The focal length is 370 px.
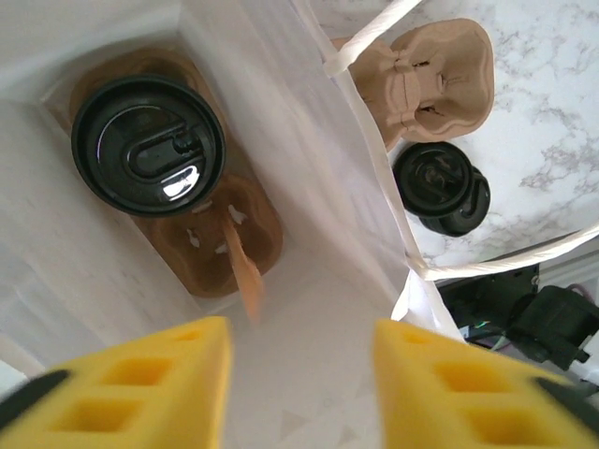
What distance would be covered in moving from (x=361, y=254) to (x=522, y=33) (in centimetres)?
43.4

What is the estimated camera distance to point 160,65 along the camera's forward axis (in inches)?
10.68

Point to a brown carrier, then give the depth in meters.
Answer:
(248, 215), 0.341 meters

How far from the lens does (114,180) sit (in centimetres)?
21.4

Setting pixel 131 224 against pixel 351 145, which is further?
pixel 131 224

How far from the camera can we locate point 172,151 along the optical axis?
0.708ft

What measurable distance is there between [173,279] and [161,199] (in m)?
0.10

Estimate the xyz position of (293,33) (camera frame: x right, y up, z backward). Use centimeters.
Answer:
(-0.1, 5.8, -11.1)

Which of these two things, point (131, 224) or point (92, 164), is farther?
point (131, 224)

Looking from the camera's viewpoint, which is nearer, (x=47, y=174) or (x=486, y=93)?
(x=47, y=174)

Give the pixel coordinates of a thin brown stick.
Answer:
[245,271]

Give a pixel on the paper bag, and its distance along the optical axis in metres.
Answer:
(310,122), 0.145 metres

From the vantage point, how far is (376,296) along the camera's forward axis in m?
0.21

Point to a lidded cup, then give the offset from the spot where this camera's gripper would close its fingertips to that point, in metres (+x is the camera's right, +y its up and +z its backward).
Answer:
(148,153), offset (-0.088, 0.070, -0.117)

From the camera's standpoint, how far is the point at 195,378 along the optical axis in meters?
0.07

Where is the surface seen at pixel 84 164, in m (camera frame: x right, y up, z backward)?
(-0.123, 0.034, -0.209)

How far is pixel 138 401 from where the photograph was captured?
2.22 inches

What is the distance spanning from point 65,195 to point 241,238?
169mm

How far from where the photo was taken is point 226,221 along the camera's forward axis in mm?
342

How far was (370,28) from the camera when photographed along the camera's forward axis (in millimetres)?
95

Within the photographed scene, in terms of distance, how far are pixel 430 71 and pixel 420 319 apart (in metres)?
0.31
